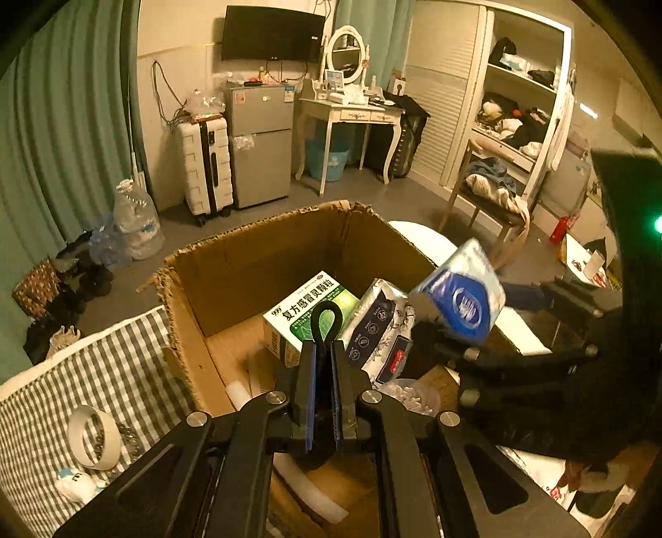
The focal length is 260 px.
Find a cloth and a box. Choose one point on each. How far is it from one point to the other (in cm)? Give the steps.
Cloth: pixel (492, 169), depth ≈ 117.1 cm
Box: pixel (286, 320), depth ≈ 24.2 cm
Offset across the image ≈ 130.4 cm
Depth offset = 117.1 − 24.2 = 92.9 cm
Total distance = √(offset across the image² + depth offset²) = √(130.4² + 92.9²) = 160.1 cm
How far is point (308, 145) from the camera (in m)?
1.758
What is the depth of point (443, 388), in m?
0.197
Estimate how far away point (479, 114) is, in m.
1.541
